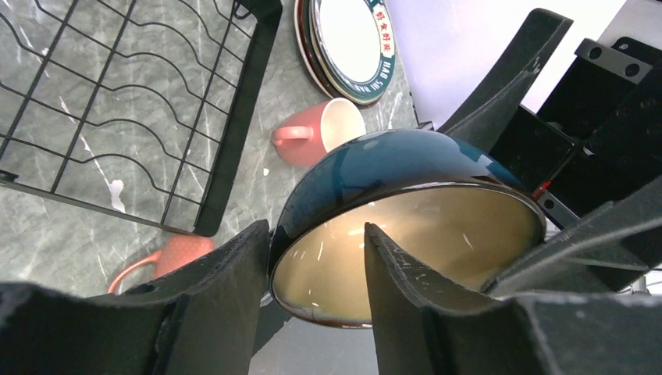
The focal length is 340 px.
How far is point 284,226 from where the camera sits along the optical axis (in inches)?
5.24

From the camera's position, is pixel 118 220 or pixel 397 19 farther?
pixel 397 19

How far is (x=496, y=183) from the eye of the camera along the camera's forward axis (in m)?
0.113

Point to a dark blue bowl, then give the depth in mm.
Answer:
(391,167), 116 mm

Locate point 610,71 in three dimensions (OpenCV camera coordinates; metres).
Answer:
(0.138, -0.058, 0.163)

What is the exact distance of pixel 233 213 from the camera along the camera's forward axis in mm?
408

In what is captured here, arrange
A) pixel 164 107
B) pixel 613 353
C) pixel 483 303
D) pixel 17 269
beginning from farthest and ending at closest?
pixel 164 107
pixel 17 269
pixel 483 303
pixel 613 353

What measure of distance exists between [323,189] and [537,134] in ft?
0.450

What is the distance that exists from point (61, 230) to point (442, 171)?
324 millimetres

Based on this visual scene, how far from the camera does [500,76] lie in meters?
0.172

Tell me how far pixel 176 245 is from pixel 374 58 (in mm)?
428

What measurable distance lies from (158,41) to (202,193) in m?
0.167

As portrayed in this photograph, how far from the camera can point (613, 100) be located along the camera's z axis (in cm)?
16.4

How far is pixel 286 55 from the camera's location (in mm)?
481

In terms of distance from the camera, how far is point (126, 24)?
13.06 inches

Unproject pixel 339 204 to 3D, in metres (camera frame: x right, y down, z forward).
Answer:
(0.003, 0.005, 0.113)

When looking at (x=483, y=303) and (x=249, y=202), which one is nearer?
(x=483, y=303)

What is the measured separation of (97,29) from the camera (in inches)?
12.33
